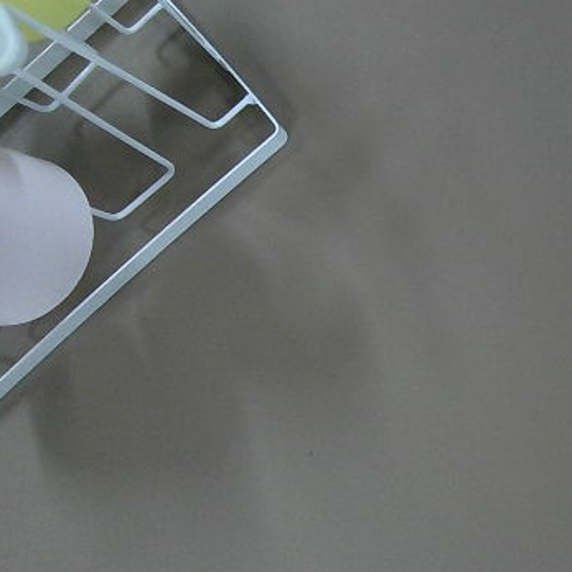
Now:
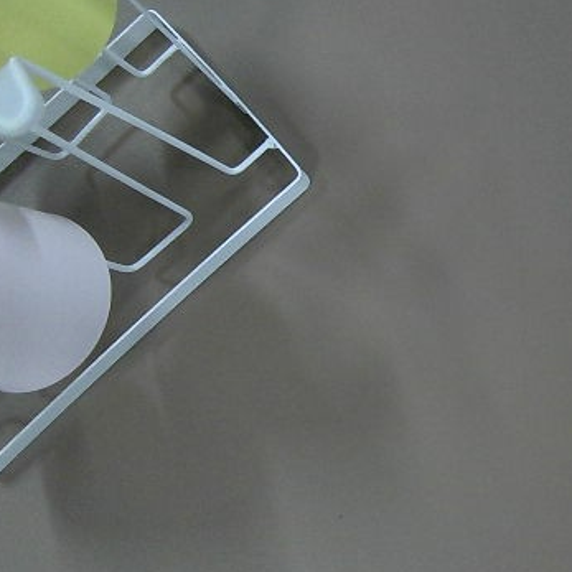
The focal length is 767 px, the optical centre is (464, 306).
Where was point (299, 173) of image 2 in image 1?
[277, 128]
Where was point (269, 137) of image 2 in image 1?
[249, 93]
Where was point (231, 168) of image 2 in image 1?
[212, 122]
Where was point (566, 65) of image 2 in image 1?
[535, 28]
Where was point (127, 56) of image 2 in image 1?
[115, 14]
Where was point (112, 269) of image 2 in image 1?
[97, 216]
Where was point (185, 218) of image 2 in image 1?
[168, 169]
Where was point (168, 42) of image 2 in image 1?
[154, 0]
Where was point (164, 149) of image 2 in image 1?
[148, 102]
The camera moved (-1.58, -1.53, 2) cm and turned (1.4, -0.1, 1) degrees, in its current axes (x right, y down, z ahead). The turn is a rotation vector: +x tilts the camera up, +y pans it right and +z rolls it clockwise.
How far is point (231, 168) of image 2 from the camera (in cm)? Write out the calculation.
Same point in image 1: (212, 122)
Lens distortion: small
Corrected for the turn = (212, 122) rotated by (-1.4, 0.1, -1) degrees = (212, 146)
Parallax in y = 146 − 168 = -22 px
Pixels from centre = 146 − 306 = -160 px
Depth = (focal length × move down − pixels from centre × move ahead) / parallax = (767 × (-1.53) − (-160) × 2) / (-22) = (-1173.51 − (-320)) / (-22) = -853.51 / (-22) = 38.8 cm
